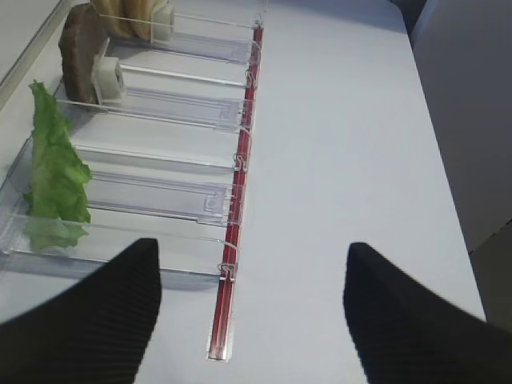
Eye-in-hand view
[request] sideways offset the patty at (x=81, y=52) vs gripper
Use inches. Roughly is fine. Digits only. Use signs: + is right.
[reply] -5
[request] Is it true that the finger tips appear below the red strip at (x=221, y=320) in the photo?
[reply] no
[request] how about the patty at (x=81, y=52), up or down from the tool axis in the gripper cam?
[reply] up
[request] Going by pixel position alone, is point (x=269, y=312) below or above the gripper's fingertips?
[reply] below
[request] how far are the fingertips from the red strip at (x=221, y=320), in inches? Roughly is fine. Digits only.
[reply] 7
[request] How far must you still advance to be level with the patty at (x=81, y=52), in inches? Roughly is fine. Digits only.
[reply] 9
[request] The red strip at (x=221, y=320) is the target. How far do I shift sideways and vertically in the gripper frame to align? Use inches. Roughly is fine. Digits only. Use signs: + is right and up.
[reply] (-1, -5)
